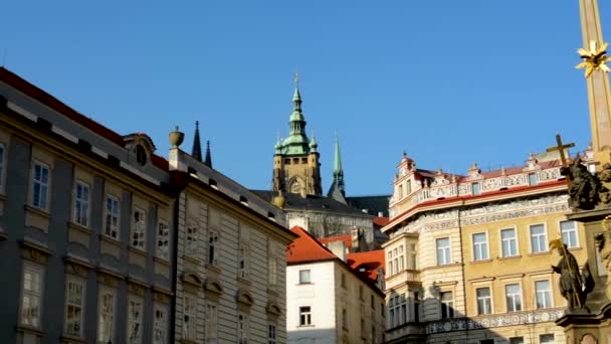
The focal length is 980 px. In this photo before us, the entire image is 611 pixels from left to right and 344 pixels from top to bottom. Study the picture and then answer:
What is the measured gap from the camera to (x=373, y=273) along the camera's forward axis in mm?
72312

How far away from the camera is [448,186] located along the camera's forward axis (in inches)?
1988

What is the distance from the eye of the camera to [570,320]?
2522 centimetres

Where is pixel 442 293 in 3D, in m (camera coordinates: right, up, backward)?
(6.93, -6.12, -49.31)

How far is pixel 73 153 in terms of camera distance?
1143 inches

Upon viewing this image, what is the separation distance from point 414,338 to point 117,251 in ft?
74.2

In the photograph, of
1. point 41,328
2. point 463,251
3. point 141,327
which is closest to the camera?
point 41,328

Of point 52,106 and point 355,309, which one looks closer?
point 52,106

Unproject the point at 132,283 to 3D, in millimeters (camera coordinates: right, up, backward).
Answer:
(-5563, -3563, -31312)

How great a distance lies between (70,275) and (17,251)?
2.45m

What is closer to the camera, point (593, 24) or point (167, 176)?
point (593, 24)

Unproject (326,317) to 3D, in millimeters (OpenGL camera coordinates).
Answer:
(1250, -8808, -59188)

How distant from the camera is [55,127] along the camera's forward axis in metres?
28.7

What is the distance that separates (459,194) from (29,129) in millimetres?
27907

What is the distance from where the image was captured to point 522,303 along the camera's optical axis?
154 ft

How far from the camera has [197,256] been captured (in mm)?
35812

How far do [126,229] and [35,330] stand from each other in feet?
20.1

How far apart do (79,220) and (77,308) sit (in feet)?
8.69

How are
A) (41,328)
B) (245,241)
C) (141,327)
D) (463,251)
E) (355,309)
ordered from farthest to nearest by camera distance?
1. (355,309)
2. (463,251)
3. (245,241)
4. (141,327)
5. (41,328)

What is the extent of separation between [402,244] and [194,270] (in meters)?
18.3

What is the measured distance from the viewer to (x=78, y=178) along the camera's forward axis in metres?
29.6

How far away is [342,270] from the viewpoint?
61594 millimetres
